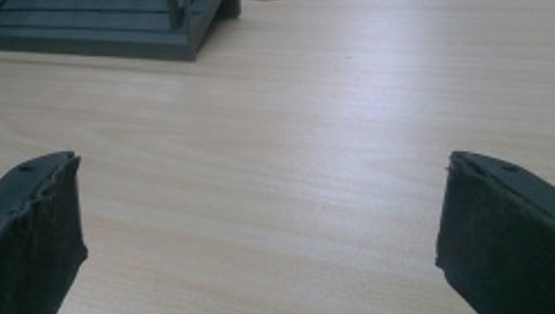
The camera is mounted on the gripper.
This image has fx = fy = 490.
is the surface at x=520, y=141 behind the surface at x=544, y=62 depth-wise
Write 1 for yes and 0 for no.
0

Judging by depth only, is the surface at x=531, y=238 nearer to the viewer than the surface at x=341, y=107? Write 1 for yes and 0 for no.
1

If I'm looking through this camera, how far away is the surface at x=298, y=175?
26.3 centimeters.

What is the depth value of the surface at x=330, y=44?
41.2 centimeters.

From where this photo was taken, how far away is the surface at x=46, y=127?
31.5 centimeters.

